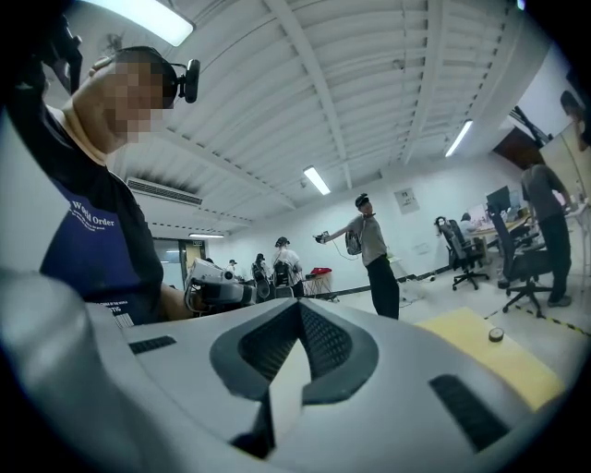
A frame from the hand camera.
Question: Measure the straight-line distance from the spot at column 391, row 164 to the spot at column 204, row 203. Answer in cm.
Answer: approx. 470 cm

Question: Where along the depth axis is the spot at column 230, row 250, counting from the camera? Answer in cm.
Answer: approx. 519 cm

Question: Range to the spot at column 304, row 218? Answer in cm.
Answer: approx. 400 cm

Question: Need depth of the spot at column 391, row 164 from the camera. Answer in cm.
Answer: approx. 295 cm

